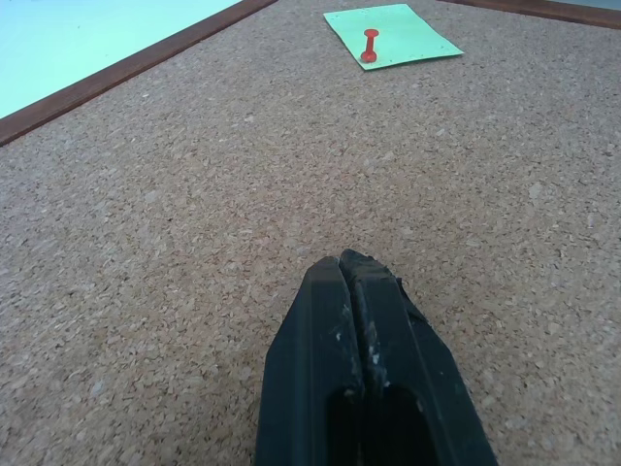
The vector from the surface at 230,177 to the red pushpin seen at 369,44 has a length of 10.3 cm.
The depth of the red pushpin seen at 369,44 is 18.4 cm.
From where the picture was taken, the surface at 620,297 is about 9.9 cm away.
The surface at 591,345 has a depth from the camera of 9.1 cm.
Between the surface at 184,360 and the surface at 230,177, the one closer to the camera is the surface at 184,360.
From where the picture was taken, the surface at 576,304 is about 9.8 cm away.
The range from the camera to the surface at 178,290 is 10.9 cm.
From the lens, the surface at 603,425 is about 8.1 cm away.
